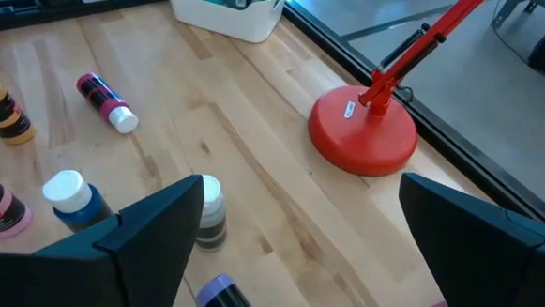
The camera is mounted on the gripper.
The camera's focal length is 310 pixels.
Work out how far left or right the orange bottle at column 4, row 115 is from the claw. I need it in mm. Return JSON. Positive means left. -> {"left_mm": 310}
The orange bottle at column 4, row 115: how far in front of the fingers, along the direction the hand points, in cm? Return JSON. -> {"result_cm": 22}
